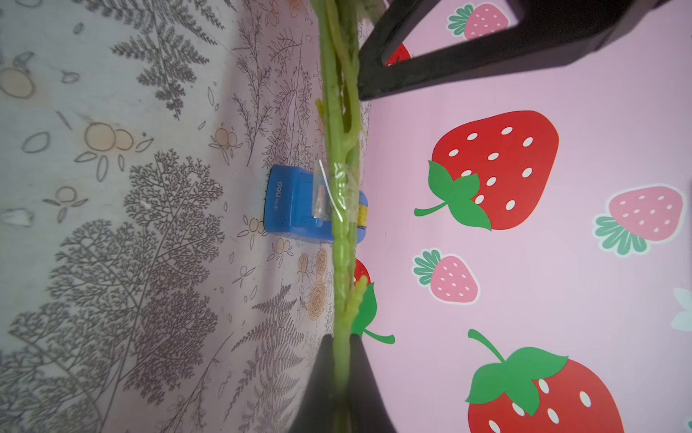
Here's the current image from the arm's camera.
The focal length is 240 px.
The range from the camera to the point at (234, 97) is 16 cm.
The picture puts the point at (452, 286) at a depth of 37 cm.
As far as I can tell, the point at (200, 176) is 14 cm from the camera.
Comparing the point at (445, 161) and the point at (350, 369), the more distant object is the point at (445, 161).
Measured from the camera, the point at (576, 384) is 30 cm away.
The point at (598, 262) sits 31 cm from the camera.
